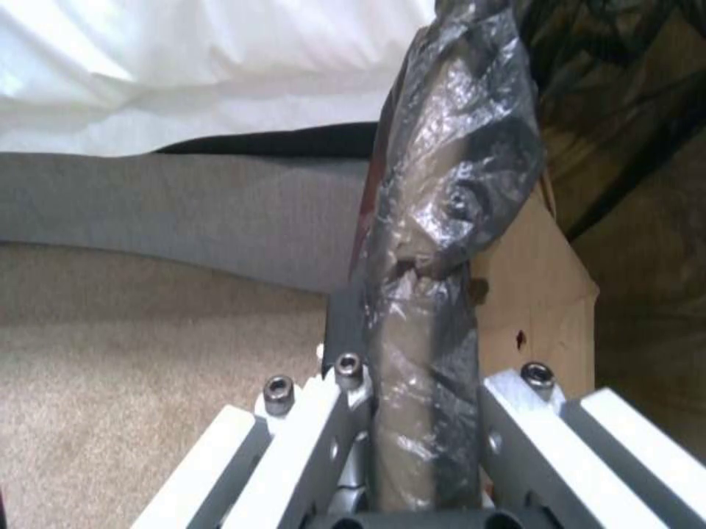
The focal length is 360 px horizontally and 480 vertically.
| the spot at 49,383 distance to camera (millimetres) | 458 |
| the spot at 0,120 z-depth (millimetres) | 313 |
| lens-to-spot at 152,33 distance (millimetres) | 262 |
